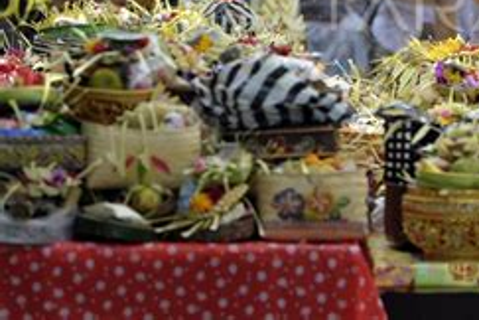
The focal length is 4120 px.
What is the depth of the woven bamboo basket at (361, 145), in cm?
1011.6
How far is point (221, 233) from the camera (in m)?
8.64
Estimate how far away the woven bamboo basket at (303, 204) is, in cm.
869.6
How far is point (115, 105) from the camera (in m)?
8.82
